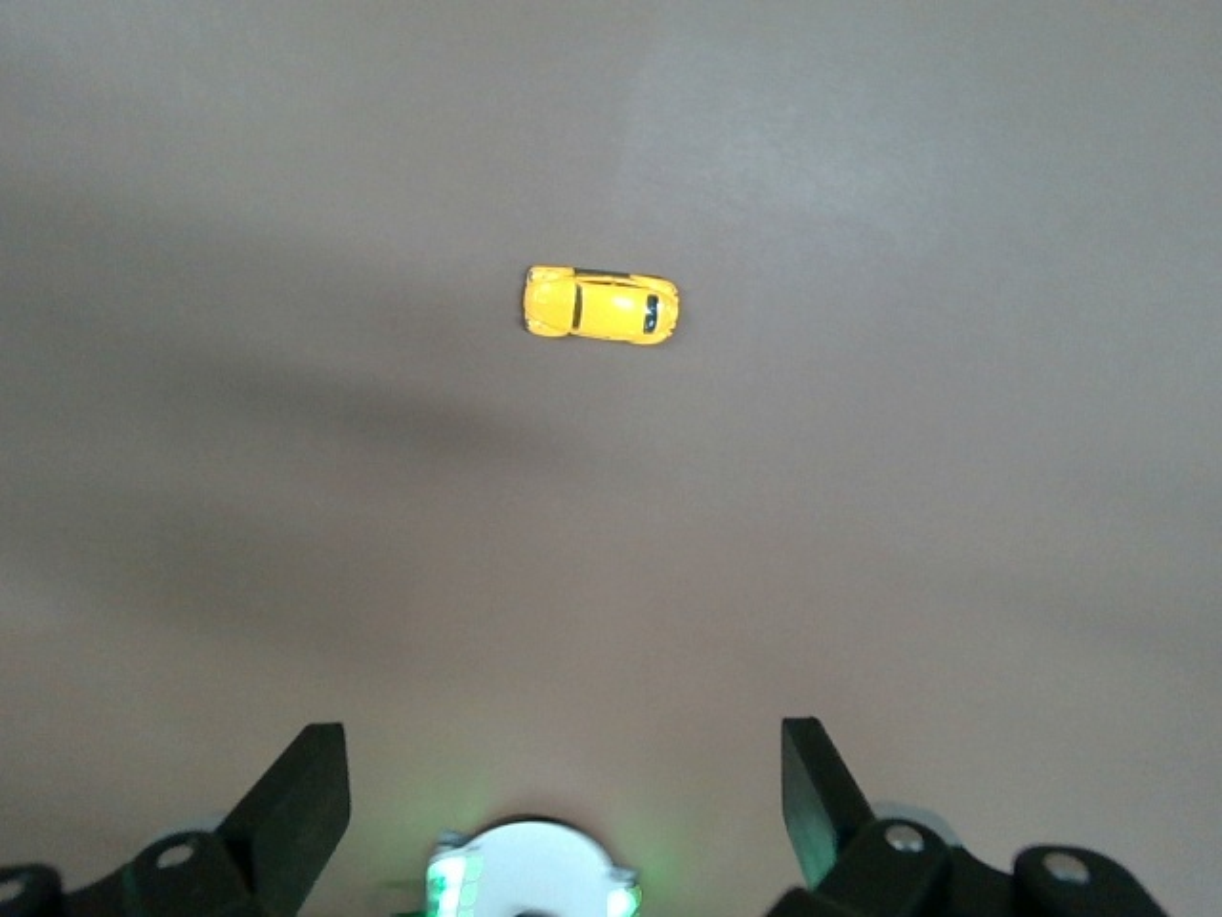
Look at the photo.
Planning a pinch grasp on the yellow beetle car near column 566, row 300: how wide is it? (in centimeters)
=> 4.3 cm
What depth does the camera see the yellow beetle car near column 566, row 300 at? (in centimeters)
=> 49.0 cm
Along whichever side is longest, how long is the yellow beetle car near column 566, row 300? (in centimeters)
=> 10.6 cm
